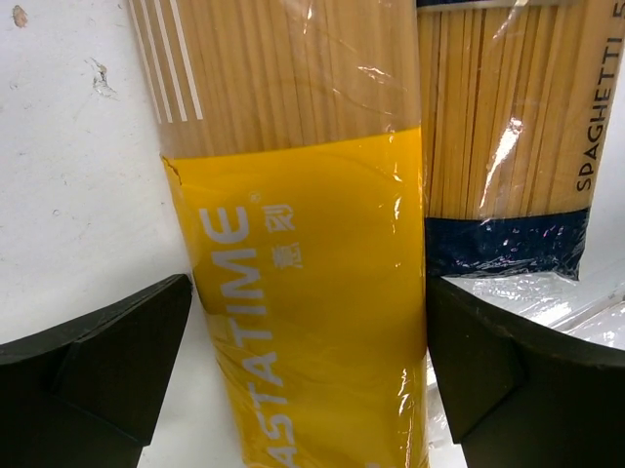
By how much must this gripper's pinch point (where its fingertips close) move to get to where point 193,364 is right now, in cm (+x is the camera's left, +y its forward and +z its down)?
(4.6, 1.4, 3.7)

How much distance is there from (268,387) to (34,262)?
99 mm

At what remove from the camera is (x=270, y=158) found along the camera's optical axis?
0.345 ft

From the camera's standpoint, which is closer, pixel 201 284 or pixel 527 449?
pixel 527 449

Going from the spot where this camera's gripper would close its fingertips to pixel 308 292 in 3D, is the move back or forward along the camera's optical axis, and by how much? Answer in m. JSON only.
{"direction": "back", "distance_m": 0.030}

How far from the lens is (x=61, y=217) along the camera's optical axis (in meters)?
0.137

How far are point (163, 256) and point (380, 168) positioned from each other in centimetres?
9.0

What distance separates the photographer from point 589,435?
0.060 m

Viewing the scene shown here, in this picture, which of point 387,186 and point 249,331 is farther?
point 249,331

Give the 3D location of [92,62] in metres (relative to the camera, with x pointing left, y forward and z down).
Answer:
(0.072, 0.122, -0.057)

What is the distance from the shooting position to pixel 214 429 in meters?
0.176

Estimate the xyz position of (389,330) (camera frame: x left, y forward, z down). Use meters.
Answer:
(-0.024, 0.125, 0.030)

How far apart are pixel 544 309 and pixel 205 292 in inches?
5.87

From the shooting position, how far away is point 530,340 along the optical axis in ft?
0.263

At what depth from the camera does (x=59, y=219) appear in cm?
13.7

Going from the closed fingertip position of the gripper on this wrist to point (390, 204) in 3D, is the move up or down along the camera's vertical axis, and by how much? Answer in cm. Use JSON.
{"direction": "up", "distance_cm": 2.6}

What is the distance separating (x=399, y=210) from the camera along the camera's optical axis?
0.112m

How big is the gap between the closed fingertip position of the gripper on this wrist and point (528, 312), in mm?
107

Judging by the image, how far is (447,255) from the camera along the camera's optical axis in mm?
136

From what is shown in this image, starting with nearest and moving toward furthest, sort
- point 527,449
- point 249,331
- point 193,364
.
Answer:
point 527,449 < point 249,331 < point 193,364

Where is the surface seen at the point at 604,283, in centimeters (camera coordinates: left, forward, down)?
(-13.1, 17.1, 2.0)

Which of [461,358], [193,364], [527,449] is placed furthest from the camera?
[193,364]

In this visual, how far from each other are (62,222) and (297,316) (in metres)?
0.093

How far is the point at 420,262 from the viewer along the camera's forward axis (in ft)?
0.405

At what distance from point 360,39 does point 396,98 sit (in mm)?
18

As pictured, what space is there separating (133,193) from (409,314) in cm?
10.6

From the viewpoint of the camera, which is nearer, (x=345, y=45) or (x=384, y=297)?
(x=345, y=45)
